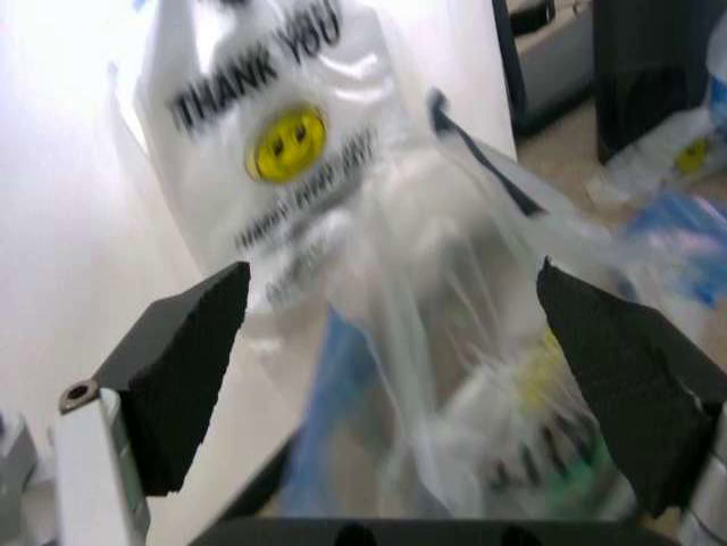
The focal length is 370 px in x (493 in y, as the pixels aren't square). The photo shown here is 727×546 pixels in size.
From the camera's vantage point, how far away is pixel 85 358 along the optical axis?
44.3cm

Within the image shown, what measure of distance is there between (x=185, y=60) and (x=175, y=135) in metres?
0.067

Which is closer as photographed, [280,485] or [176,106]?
[176,106]

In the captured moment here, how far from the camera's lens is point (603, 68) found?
73.1 centimetres

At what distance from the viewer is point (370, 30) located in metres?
0.510

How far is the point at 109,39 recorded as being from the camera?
41.0 centimetres

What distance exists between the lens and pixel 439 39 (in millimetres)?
671

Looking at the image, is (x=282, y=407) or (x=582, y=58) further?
(x=582, y=58)

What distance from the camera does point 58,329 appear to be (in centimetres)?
42.5

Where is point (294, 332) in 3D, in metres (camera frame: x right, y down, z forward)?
(-0.101, 0.064, 0.544)

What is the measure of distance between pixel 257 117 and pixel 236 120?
0.086 feet

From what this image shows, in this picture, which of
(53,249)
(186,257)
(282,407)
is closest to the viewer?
(53,249)

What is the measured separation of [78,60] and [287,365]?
0.396m

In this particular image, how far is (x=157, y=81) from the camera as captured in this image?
0.397 m

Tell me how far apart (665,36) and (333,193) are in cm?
60.4

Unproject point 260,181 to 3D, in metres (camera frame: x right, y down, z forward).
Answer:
(-0.138, -0.094, 0.495)

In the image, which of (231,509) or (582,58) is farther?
(582,58)

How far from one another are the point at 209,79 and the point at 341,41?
17.8 cm

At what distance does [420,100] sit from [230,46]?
0.346m

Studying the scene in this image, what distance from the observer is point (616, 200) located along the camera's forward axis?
707mm

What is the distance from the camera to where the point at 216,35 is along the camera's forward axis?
43.9cm

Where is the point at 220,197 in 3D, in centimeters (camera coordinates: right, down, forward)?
(-18.1, -7.4, 46.8)

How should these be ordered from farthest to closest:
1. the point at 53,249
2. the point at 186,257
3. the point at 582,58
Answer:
the point at 582,58
the point at 186,257
the point at 53,249
